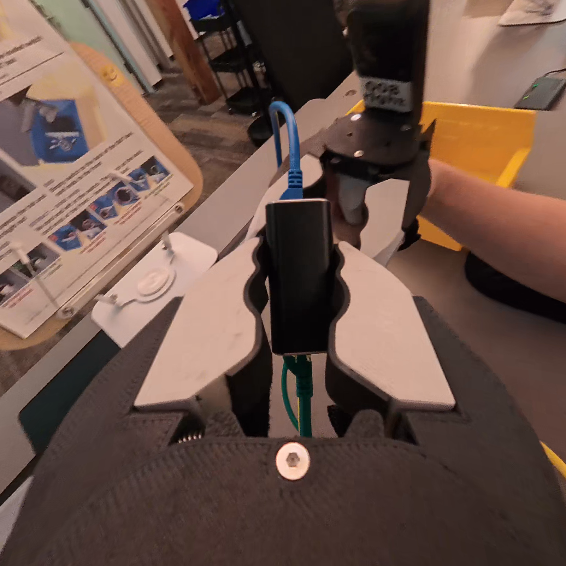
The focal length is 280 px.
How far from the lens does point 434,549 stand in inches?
1.65

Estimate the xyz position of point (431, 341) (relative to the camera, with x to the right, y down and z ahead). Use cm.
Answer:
(4.1, 1.6, 7.6)

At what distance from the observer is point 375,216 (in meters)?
0.176

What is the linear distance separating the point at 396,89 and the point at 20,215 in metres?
0.415

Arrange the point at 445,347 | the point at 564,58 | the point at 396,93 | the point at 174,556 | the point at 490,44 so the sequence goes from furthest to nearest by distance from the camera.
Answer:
the point at 490,44 > the point at 564,58 > the point at 396,93 > the point at 445,347 > the point at 174,556

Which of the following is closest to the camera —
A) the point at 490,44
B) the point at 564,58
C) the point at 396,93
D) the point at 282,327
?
the point at 282,327

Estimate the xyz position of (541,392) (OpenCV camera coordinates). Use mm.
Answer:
(276, 116, 293)

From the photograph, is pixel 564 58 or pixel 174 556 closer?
pixel 174 556

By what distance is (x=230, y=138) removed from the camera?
230.7 centimetres

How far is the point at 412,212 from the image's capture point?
0.171m

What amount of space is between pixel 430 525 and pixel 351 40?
0.715ft

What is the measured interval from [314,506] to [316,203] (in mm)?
93

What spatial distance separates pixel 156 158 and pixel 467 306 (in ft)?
1.569

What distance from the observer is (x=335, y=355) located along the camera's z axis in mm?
74

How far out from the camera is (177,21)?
2297 millimetres

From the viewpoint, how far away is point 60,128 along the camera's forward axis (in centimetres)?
34.8

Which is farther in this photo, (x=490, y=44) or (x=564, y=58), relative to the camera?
(x=490, y=44)

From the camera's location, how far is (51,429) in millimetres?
463

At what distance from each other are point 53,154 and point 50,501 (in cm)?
42.2

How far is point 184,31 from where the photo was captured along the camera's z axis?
2.371 m

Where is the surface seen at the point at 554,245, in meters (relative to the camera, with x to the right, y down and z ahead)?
(0.260, -0.037, 0.252)

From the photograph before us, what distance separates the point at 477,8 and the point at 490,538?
4.663 feet

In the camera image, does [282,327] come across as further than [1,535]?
No
